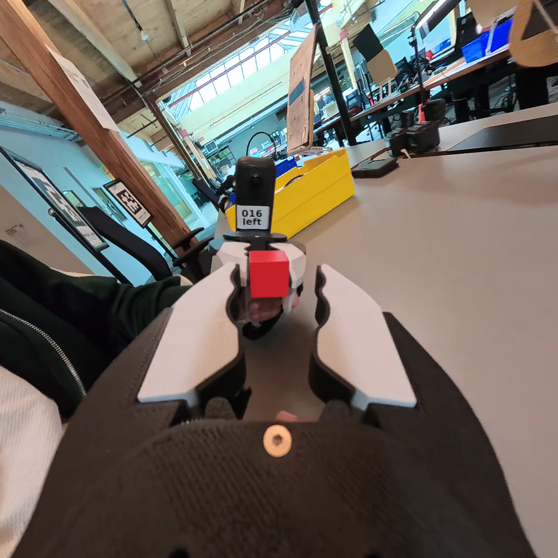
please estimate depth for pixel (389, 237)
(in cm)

34 cm

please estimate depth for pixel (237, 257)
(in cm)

18 cm

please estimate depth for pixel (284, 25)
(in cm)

500 cm

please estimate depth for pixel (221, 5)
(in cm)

436 cm

